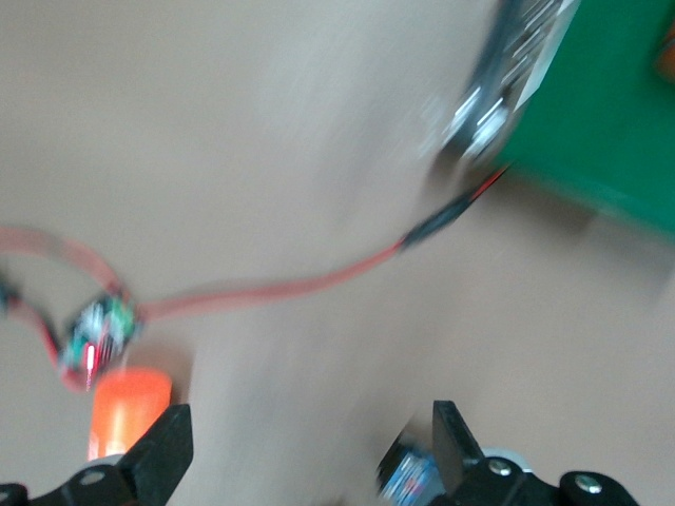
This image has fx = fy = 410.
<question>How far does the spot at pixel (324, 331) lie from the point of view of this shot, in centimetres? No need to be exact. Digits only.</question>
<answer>29</answer>
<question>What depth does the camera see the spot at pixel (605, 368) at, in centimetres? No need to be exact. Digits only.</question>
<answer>29</answer>
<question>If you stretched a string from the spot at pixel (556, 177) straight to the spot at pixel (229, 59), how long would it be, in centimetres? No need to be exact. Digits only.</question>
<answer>21</answer>
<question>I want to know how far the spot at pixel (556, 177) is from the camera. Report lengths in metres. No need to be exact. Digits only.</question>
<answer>0.21</answer>
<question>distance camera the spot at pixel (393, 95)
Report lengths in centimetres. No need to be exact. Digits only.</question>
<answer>27</answer>
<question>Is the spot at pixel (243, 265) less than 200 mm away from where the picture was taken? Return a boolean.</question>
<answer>false</answer>
